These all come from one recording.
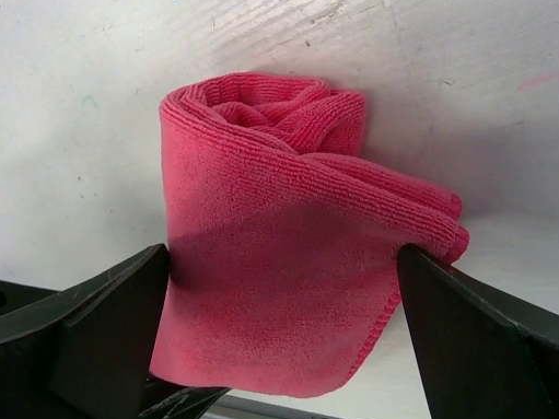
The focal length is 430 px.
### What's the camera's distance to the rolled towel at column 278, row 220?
13.3 cm.

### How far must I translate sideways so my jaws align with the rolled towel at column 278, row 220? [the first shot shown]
Left 0.1 cm.

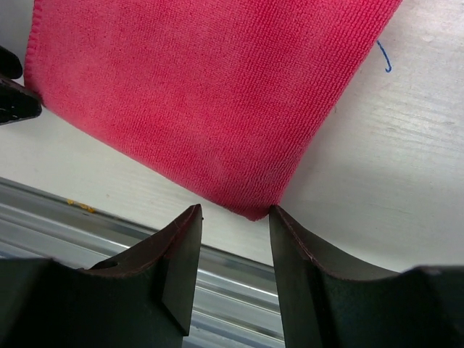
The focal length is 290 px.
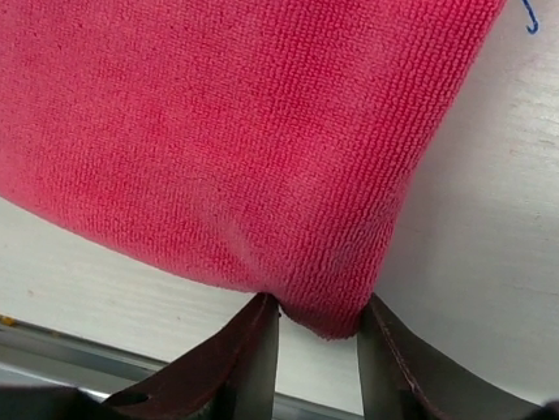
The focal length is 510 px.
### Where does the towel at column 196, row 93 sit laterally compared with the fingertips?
Left 2.9 cm.

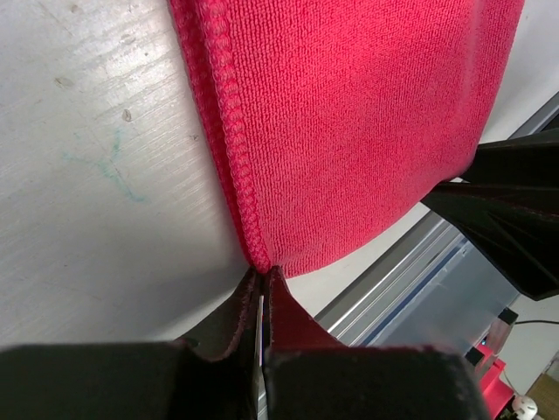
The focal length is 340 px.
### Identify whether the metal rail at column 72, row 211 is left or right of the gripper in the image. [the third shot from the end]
Left.

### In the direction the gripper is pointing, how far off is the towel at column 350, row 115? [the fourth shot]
3.2 cm.

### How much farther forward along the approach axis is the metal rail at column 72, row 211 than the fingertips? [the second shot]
3.6 cm.

